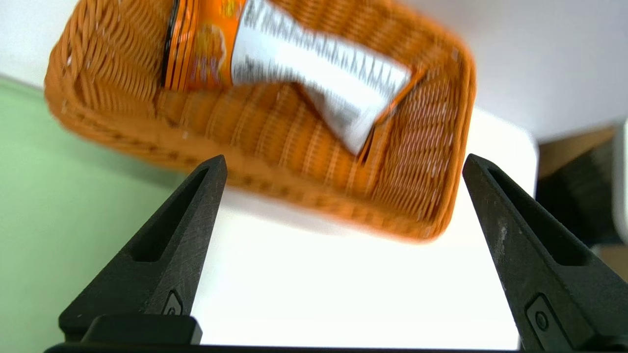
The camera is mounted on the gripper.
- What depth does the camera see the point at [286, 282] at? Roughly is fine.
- The point at [286, 282] sits about 29 cm away.
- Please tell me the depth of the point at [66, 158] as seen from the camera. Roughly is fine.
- I'd say 25 cm.
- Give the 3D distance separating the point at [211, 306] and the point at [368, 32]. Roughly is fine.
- Somewhere around 28 cm.
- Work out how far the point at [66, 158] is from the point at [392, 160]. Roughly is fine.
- That's roughly 29 cm.
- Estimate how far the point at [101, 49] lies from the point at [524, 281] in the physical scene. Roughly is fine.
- They're about 26 cm apart.
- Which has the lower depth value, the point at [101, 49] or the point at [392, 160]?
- The point at [101, 49] is closer.
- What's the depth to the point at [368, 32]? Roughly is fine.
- Roughly 30 cm from the viewpoint.
